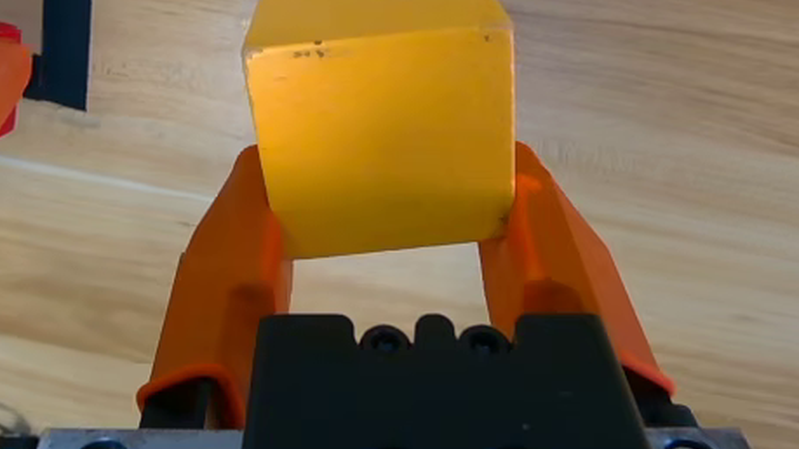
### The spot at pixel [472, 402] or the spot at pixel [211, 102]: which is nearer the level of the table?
the spot at pixel [211, 102]

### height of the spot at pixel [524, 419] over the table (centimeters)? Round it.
approx. 20 centimeters

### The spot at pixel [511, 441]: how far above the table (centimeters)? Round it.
approx. 20 centimeters

